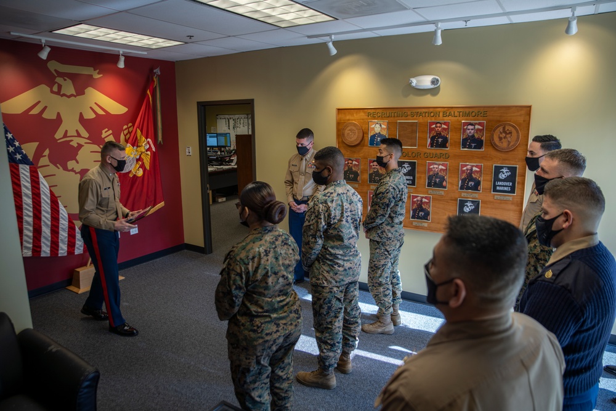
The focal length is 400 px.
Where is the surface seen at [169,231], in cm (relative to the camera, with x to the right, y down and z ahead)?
(-200, 38, 571)

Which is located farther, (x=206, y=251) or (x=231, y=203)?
(x=231, y=203)

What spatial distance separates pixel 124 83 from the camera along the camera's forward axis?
4949 millimetres

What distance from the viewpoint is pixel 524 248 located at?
99cm

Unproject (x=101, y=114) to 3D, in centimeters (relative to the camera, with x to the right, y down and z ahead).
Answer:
(-245, -108, 472)

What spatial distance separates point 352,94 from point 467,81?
1.15 meters

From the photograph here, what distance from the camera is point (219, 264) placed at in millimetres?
5379

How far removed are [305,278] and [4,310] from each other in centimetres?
310

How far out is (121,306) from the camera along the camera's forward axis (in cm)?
407

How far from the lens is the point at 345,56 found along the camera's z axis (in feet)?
13.8

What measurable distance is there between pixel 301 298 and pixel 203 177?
234cm

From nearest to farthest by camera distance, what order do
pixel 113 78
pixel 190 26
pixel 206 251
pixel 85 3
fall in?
pixel 85 3
pixel 190 26
pixel 113 78
pixel 206 251

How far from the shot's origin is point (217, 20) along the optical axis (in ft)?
10.6

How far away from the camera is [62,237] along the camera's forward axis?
4.27 metres

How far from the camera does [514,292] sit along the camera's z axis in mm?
970

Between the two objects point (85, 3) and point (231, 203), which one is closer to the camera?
point (85, 3)

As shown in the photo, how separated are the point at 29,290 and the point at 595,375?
16.0 feet

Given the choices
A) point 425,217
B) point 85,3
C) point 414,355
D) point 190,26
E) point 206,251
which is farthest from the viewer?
point 206,251

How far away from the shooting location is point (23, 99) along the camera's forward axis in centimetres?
404

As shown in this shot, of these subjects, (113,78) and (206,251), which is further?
(206,251)

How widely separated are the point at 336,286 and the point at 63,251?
3.28 metres

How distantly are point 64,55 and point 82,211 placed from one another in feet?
6.90

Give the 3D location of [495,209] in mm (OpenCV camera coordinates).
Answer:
(1742, 40, 3689)
